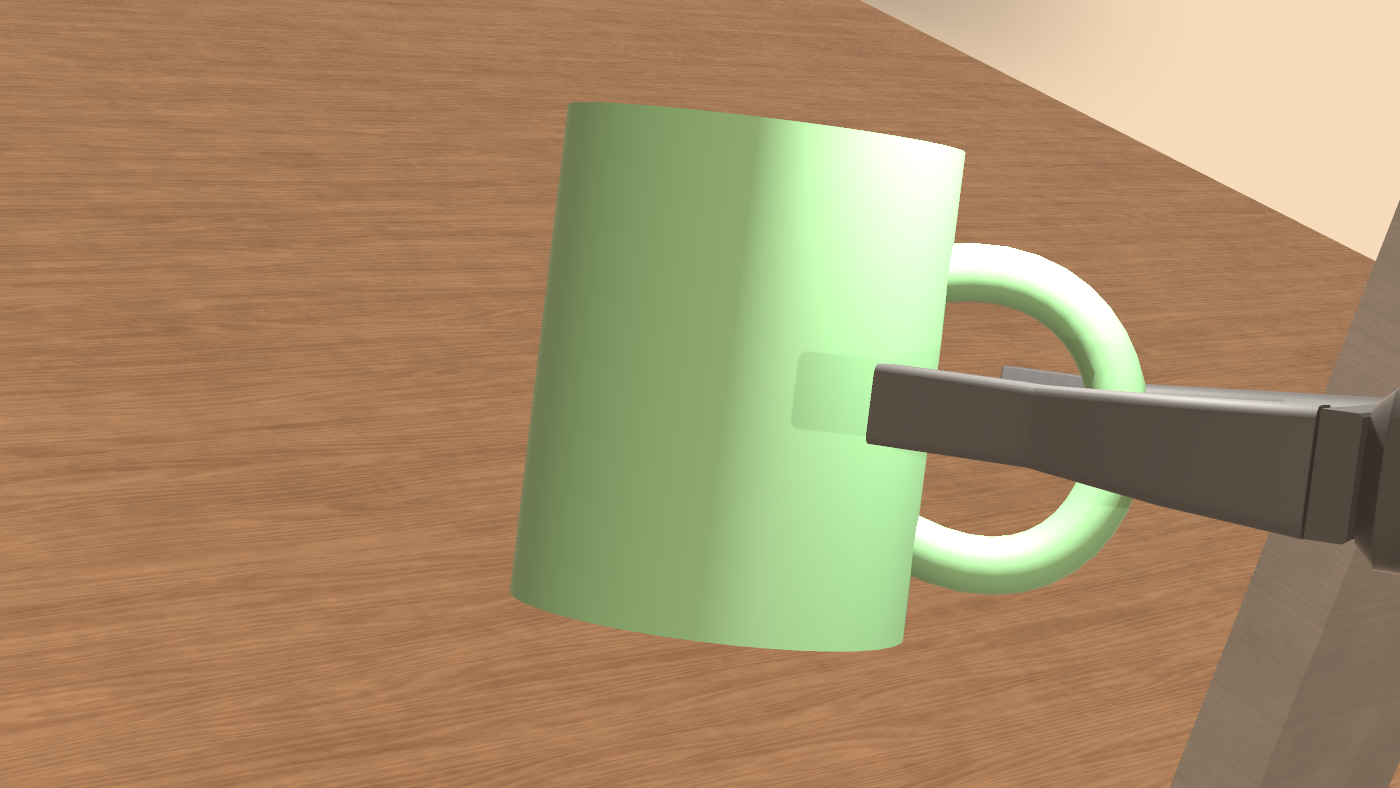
[request] What's the depth to the mug at (763, 382) (m)? Round it. Answer in a sentence.
[reply] The camera is 0.41m from the mug at (763, 382).
[request] What's the depth to the point at (217, 374) (m)? Round it. Answer in a sentence.
[reply] The camera is 2.97m from the point at (217, 374).
[request] What's the depth to the point at (1248, 396) (m)? Round it. Answer in a sentence.
[reply] The camera is 0.46m from the point at (1248, 396).
[request] What's the depth to the point at (134, 573) (m)? Round it. Answer in a sentence.
[reply] The camera is 2.48m from the point at (134, 573).
[request] What's the depth to the point at (455, 266) (m)? Round it. Answer in a sentence.
[reply] The camera is 3.51m from the point at (455, 266).
[request] What's the depth to the point at (765, 157) (m)? Round it. Answer in a sentence.
[reply] The camera is 0.41m from the point at (765, 157).
[request] Estimate how far from the lens the point at (714, 378) is. Give it in m. Round it. Tell me briefly.
[reply] Maybe 0.41m.
